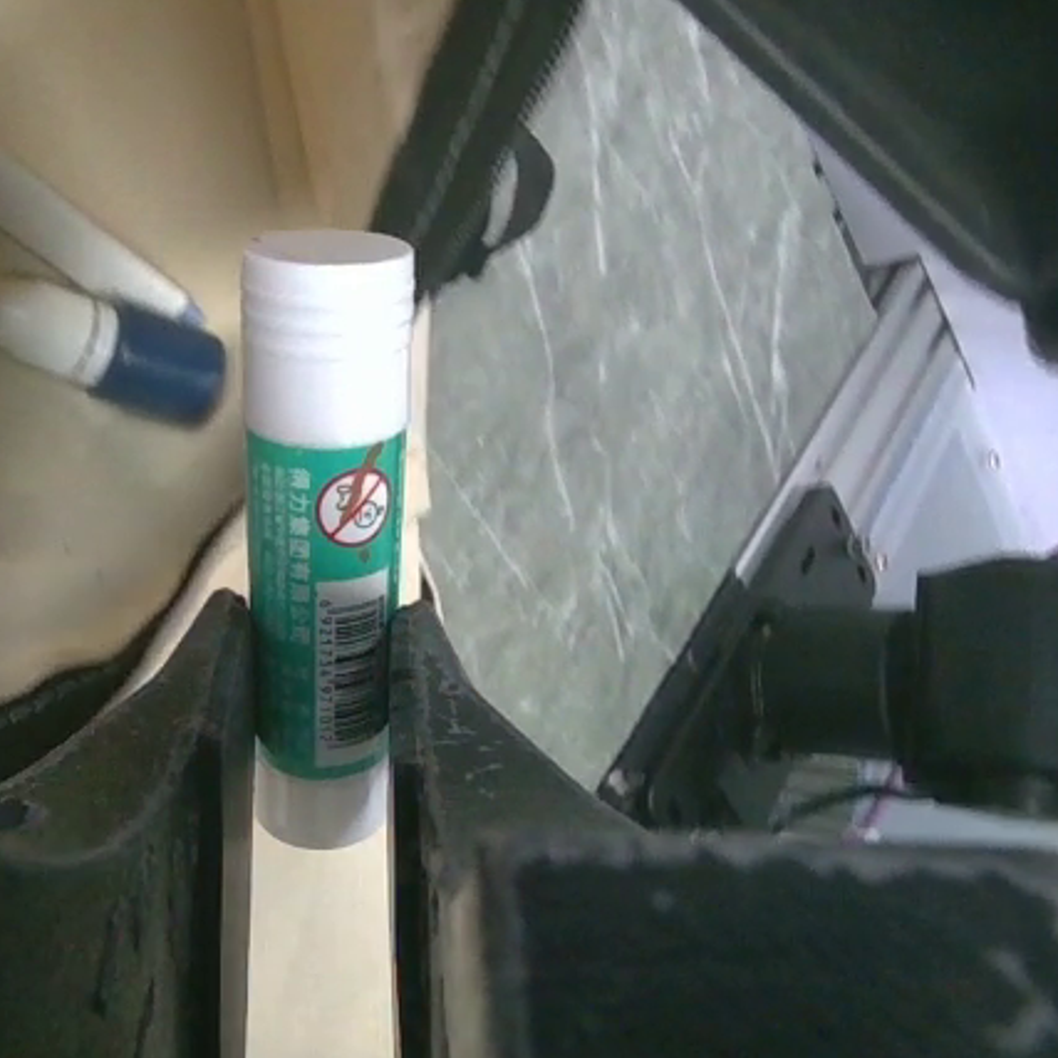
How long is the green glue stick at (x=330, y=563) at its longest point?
3.0 inches
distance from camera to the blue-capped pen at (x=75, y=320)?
8.3 inches
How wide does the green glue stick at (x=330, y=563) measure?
0.7 inches
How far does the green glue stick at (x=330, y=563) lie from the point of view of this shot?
4.9 inches
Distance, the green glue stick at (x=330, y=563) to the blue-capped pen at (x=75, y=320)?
4.3 inches
